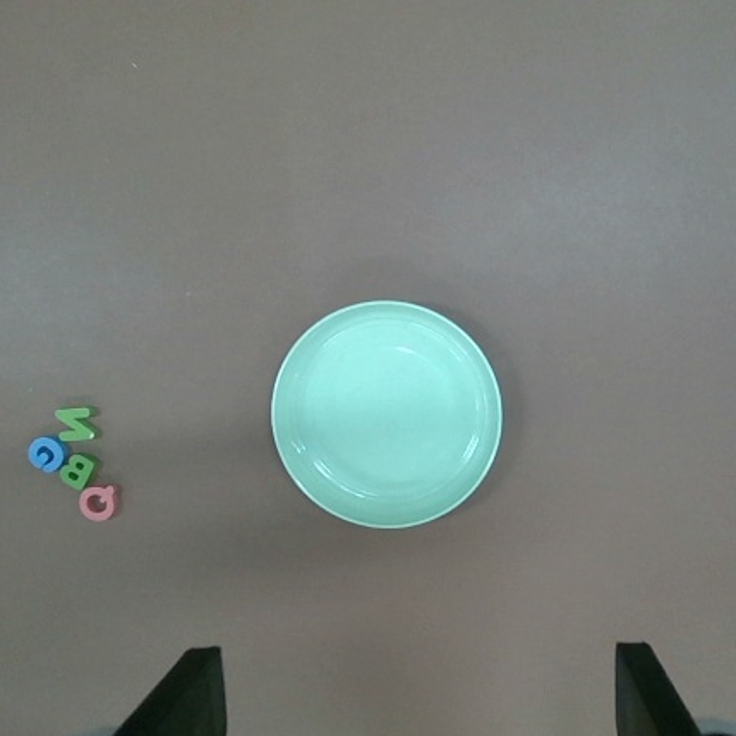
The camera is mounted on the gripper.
the light green plate distance from viewpoint: 59.0 centimeters.
the light green plate measured width: 19.8 centimeters.
